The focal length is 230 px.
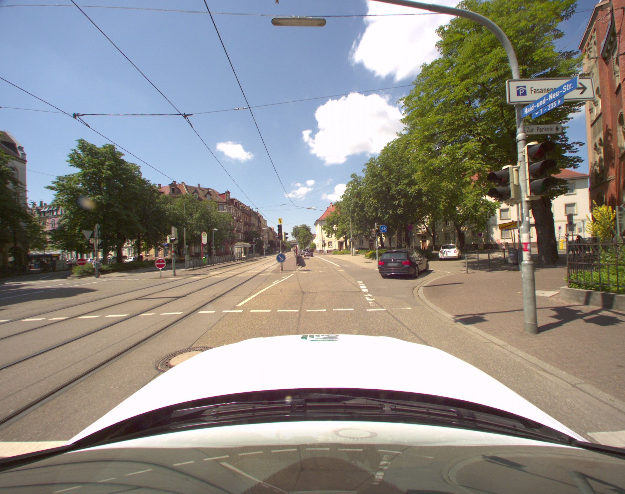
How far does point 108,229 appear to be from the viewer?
23.6 metres

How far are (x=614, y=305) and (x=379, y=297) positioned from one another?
4.73 meters

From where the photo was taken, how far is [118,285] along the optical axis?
12.5 m

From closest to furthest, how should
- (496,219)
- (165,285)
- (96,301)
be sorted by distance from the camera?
(96,301) < (165,285) < (496,219)

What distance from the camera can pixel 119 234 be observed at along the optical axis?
25.8m

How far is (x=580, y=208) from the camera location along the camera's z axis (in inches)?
1354

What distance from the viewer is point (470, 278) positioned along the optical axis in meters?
10.0

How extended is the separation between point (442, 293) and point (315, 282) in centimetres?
528

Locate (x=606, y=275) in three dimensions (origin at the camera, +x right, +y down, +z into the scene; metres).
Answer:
(7.22, 0.74, 5.83)

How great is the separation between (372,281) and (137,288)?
11.1 m

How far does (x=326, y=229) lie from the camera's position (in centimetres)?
6478

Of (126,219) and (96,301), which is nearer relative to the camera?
(96,301)

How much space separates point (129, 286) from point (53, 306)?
4.19 meters

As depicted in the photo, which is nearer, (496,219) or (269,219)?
(269,219)

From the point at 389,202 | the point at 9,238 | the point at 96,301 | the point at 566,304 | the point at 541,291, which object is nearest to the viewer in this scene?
the point at 566,304

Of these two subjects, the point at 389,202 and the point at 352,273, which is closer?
the point at 352,273

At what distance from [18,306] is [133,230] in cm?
2024

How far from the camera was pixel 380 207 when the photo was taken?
75.2 ft

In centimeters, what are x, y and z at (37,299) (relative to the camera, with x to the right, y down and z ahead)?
(-1124, 212, 940)

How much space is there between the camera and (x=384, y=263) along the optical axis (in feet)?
35.1

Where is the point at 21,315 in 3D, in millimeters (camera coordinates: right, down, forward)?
(-8235, 1930, 6523)

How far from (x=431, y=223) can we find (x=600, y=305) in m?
42.3

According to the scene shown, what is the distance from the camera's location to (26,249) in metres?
33.5
